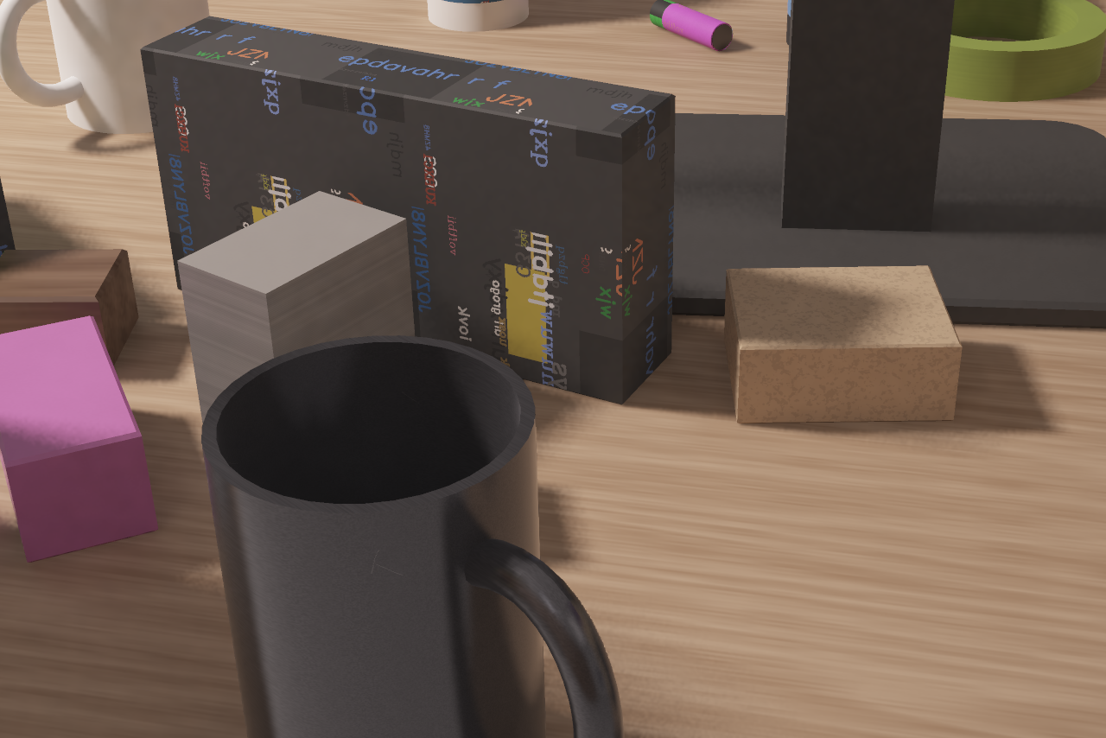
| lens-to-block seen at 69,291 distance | 545 mm |
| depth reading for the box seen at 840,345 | 505 mm |
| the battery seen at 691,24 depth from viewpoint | 820 mm |
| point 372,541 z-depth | 313 mm |
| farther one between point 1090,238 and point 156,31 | point 156,31 |
